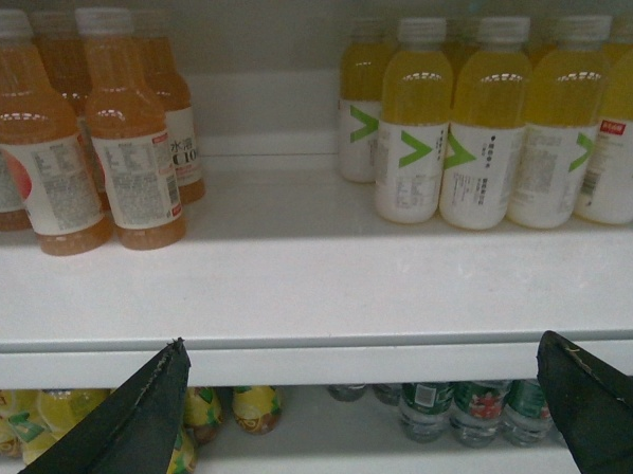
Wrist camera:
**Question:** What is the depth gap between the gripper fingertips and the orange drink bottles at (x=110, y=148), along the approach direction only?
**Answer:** 27 centimetres

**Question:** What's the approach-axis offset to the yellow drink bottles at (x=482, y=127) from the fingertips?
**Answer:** 30 centimetres

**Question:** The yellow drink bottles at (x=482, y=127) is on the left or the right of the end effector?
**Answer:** right

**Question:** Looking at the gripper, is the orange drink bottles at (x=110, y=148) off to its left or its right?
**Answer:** left

